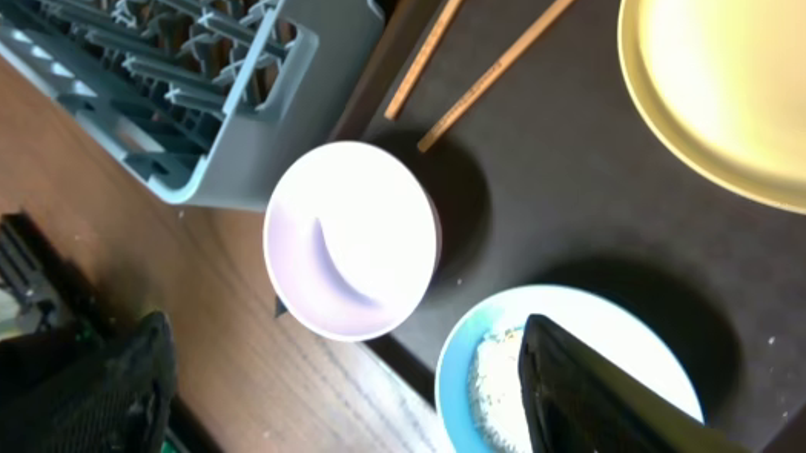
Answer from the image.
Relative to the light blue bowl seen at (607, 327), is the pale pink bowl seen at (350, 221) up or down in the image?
Up
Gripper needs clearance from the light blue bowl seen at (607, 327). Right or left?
Left
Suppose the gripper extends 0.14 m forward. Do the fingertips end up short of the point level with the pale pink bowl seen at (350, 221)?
Yep
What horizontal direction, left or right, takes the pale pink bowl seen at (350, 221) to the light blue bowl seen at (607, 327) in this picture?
Right
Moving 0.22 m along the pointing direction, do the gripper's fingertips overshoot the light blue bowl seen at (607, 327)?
Yep
